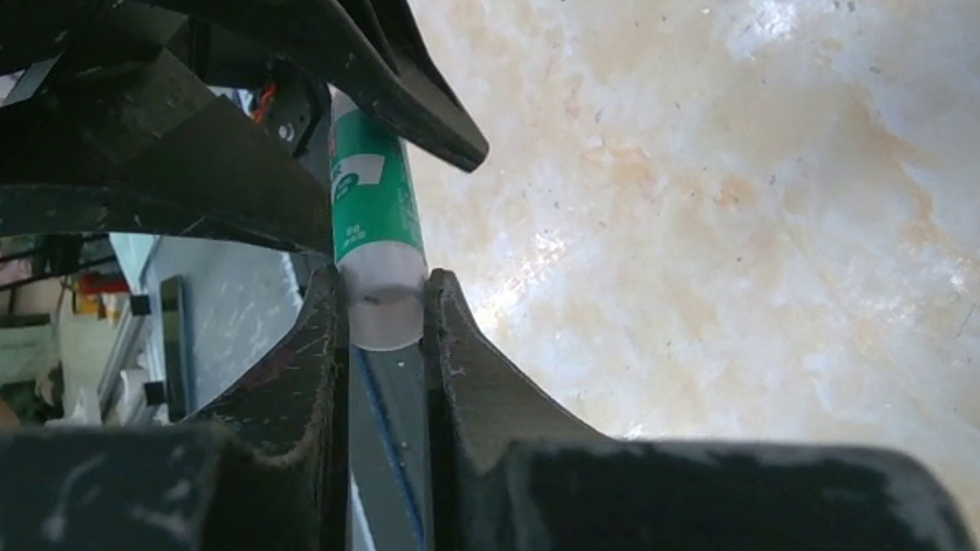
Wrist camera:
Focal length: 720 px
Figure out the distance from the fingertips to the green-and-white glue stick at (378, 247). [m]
0.013
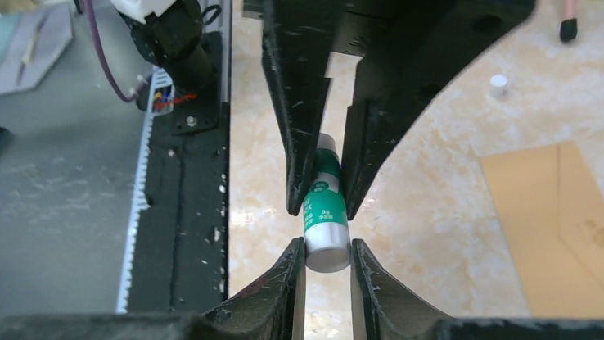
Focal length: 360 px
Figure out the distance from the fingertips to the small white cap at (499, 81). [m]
0.390
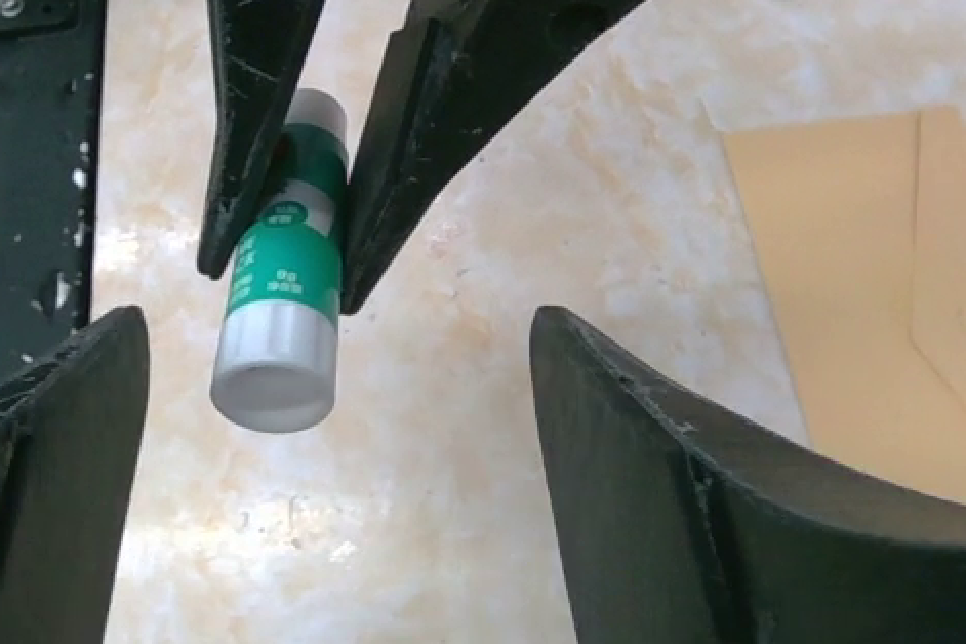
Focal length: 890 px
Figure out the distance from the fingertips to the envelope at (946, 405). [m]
0.325
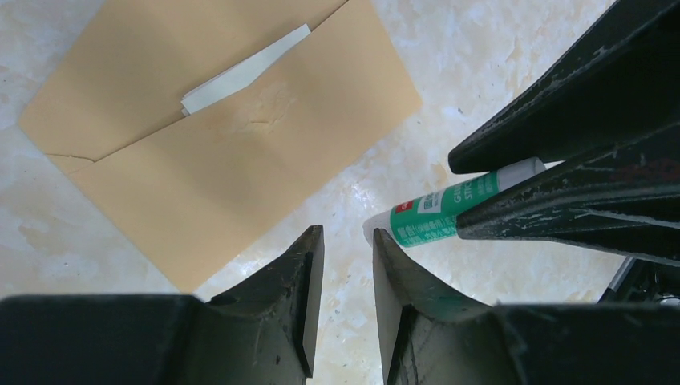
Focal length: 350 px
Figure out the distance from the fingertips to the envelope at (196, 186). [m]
0.115
